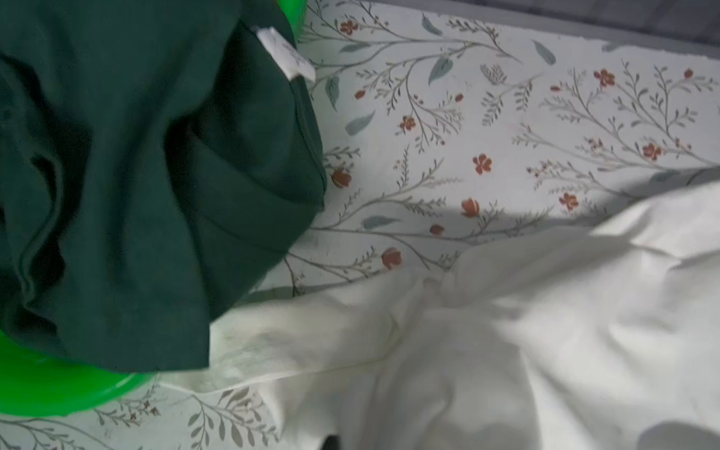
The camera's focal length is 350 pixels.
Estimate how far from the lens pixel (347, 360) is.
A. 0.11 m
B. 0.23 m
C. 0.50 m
B.
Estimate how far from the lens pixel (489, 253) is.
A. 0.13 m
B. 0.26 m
B.
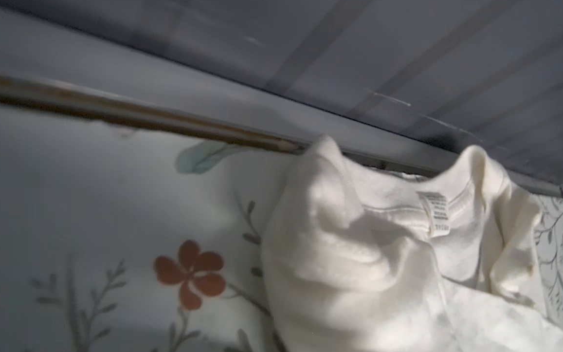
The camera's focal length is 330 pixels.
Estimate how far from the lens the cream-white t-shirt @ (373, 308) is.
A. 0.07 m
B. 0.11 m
B.
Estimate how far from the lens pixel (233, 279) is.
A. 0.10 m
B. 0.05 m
A.
